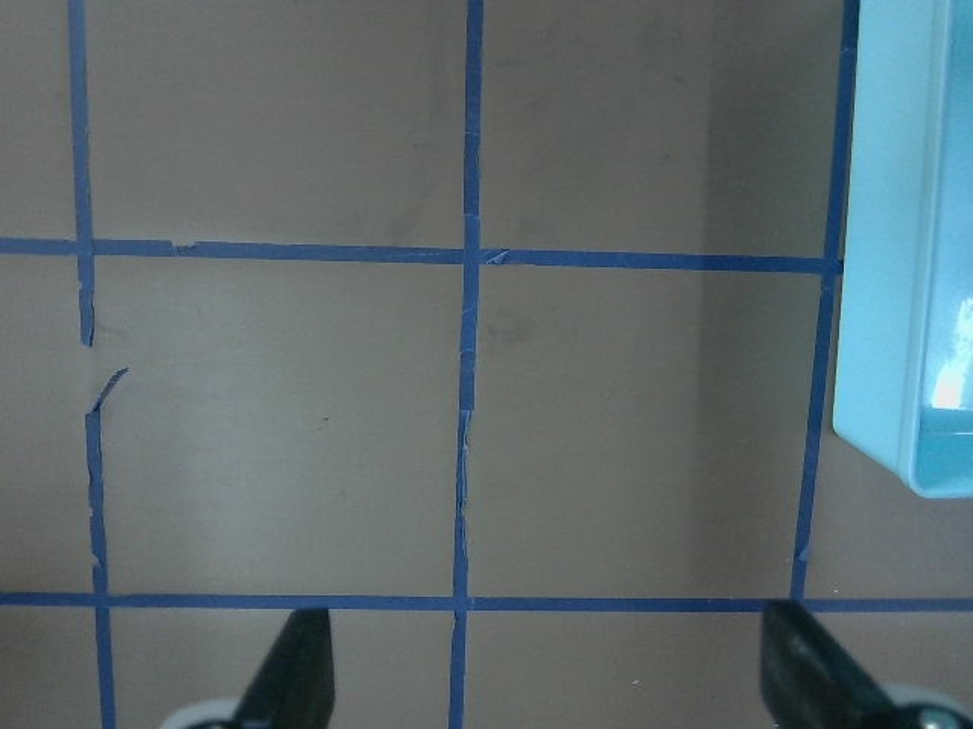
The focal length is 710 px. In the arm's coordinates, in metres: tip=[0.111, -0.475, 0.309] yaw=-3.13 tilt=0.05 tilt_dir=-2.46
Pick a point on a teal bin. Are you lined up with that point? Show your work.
Teal bin: pixel (903, 386)
Spot straight below the gripper: (490, 413)
Gap right in the picture ≈ 0.232 m
Gap up in the picture ≈ 0.021 m
Picture right, in the arm's axes = (cos(yaw), sin(yaw)) = (cos(-3.13), sin(-3.13)) = (-1.000, -0.012)
Picture up, in the arm's axes = (-sin(yaw), cos(yaw)) = (0.012, -1.000)
Move = gap right × picture right + gap up × picture up = 0.232 × (-1.000, -0.012) + 0.021 × (0.012, -1.000) = (-0.232, -0.024) m
Goal = tip + move = (0.111, -0.475) + (-0.232, -0.024) = (-0.121, -0.499) m
Distance to move = √((-0.232)² + (-0.024)²) = 0.233 m
Lined up (within 0.02 m)? 0.233 ≥ 0.02, so no
